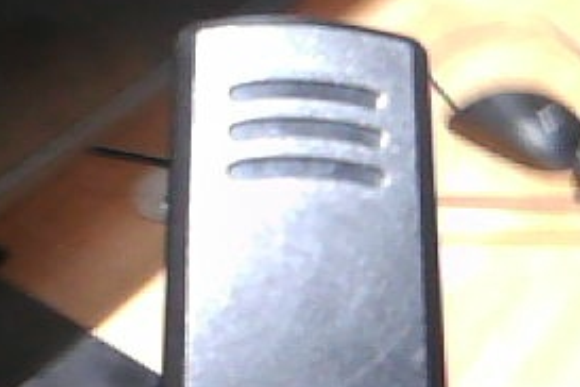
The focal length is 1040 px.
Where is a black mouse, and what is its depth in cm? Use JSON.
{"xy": [525, 126], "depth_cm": 70.7}
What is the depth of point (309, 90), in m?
0.116
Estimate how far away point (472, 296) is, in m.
0.633
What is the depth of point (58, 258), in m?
0.692
